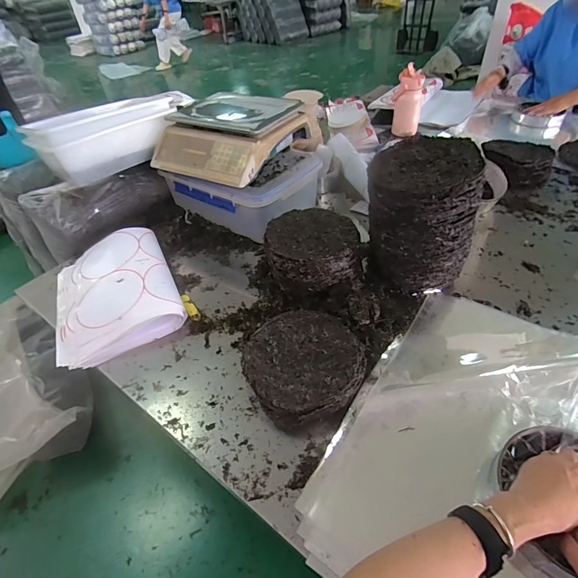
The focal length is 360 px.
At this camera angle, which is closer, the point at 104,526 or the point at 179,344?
the point at 179,344

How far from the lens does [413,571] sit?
36.1 centimetres

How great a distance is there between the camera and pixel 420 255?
72.2cm

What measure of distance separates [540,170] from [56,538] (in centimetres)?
181.8

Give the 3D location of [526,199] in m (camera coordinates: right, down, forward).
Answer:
(0.712, -0.267, 1.085)

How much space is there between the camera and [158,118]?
980 mm

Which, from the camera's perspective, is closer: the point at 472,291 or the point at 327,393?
the point at 327,393

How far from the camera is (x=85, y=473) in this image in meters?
1.190

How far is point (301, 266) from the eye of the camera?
75.0 centimetres

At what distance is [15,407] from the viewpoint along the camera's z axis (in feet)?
3.973

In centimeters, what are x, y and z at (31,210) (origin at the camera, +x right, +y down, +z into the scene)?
(-64.9, -19.8, 91.3)

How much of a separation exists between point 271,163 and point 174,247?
1.161 feet

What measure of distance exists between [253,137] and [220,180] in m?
0.132

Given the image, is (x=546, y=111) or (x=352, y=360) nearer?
(x=352, y=360)

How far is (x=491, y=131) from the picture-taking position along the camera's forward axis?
1.693 metres

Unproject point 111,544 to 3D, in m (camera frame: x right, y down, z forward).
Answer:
(-0.512, 0.736, 1.044)

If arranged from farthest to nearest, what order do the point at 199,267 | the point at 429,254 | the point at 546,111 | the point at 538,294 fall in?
the point at 546,111 → the point at 199,267 → the point at 538,294 → the point at 429,254

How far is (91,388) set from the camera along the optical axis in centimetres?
126.3

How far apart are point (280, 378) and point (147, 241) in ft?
1.776

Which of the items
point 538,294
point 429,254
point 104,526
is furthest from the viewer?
point 104,526

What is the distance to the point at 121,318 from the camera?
29.15 inches

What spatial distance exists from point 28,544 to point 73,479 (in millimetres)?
183

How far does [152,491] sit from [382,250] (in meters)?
1.032
